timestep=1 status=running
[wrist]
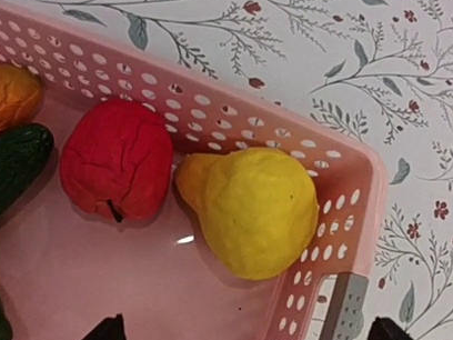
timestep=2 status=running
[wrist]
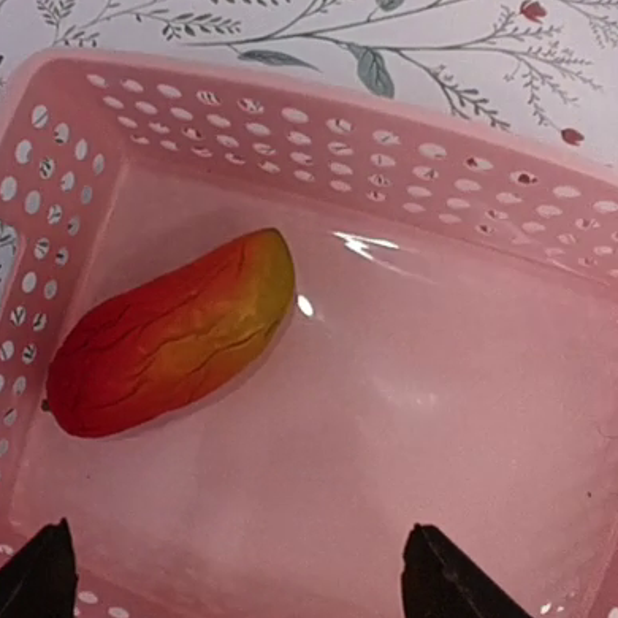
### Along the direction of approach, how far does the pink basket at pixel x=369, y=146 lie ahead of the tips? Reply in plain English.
11 cm or so.

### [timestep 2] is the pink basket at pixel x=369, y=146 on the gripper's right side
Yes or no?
Yes.

